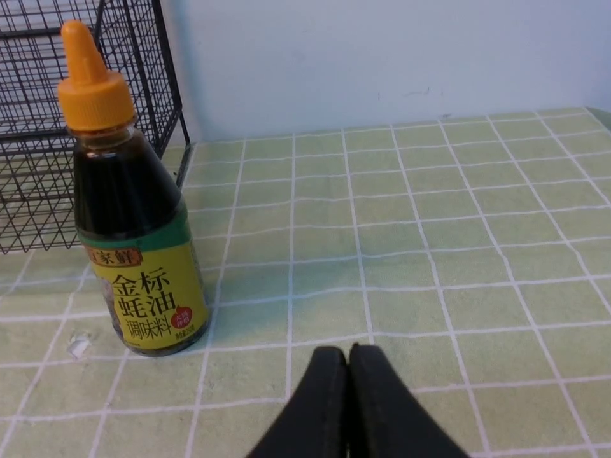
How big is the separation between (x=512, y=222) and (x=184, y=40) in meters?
0.330

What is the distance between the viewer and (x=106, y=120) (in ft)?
0.897

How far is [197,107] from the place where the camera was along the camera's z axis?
1.879 ft

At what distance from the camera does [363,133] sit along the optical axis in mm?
579

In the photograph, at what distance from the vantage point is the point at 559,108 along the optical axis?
0.584 m

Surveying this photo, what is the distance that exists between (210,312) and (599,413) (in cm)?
23.2

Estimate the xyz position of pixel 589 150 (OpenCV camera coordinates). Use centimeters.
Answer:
(25.4, -7.1, 51.2)

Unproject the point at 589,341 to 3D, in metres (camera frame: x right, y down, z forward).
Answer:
(0.162, 0.065, 0.324)

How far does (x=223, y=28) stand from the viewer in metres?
0.527

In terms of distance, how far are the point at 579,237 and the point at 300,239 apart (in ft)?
0.662

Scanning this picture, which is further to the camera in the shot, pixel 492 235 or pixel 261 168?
pixel 261 168

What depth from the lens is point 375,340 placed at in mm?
341

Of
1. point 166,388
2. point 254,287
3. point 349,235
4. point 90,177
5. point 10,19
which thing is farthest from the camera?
point 10,19

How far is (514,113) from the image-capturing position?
0.588m

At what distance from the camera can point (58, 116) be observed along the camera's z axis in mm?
570

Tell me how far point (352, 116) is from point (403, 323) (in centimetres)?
28.9

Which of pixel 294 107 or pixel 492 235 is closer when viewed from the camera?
pixel 492 235

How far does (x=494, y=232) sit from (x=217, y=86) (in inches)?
11.72

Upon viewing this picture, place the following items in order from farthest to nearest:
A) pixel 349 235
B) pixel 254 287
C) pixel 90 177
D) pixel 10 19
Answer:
pixel 10 19
pixel 349 235
pixel 254 287
pixel 90 177

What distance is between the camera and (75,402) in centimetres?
32.6

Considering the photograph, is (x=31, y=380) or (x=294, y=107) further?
(x=294, y=107)

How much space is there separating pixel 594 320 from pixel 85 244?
0.292 m

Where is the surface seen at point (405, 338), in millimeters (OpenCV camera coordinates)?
(60, 65, 339)
